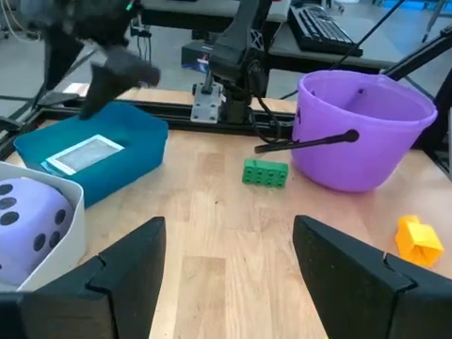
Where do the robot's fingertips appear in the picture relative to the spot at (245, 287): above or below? above
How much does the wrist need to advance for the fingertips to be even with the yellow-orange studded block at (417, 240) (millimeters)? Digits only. 206
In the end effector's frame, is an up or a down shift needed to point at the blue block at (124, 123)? down
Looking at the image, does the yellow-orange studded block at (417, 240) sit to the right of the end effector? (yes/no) yes
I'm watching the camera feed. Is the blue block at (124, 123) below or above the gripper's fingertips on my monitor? above
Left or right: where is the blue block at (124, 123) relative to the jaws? left
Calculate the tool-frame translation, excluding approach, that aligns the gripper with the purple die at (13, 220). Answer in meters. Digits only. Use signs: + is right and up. -0.178, -0.079
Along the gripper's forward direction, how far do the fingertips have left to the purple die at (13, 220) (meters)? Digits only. 0.145
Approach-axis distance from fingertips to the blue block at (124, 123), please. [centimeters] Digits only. 42.2
